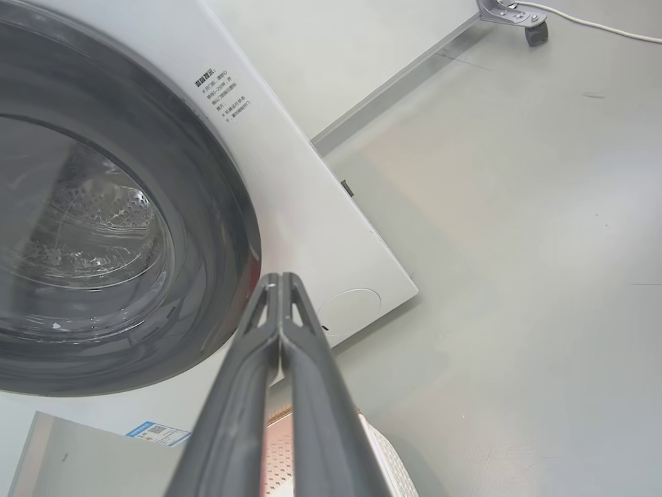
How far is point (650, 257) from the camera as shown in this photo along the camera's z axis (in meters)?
0.483

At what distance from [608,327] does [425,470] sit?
30.4 cm

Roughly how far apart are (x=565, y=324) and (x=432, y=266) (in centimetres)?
23.2

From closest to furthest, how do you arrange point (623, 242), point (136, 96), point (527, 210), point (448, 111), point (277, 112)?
1. point (136, 96)
2. point (277, 112)
3. point (623, 242)
4. point (527, 210)
5. point (448, 111)

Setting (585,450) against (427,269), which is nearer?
(585,450)

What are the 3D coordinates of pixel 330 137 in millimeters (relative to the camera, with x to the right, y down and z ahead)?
(-5, -351, 1108)

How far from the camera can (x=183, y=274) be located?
420mm

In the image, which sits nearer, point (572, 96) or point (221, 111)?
point (221, 111)

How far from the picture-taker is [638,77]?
673 mm

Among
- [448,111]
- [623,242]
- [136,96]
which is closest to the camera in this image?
[136,96]

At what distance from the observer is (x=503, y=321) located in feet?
1.747

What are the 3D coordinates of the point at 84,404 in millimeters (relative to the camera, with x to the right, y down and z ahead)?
(-426, 270, 516)

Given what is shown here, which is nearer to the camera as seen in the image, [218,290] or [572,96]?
[218,290]

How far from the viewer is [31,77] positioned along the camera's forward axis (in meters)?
0.265

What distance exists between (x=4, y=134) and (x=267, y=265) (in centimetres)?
31.9

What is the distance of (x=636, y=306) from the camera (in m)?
0.455

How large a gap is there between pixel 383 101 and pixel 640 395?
3.216 ft

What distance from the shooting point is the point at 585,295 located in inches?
19.53

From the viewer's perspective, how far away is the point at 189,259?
1.350ft

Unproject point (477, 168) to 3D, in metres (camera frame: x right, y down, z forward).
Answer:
(0.305, -0.166, 0.762)

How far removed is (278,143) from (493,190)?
49.0cm

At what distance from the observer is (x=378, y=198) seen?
884 mm

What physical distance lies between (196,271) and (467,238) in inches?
19.41
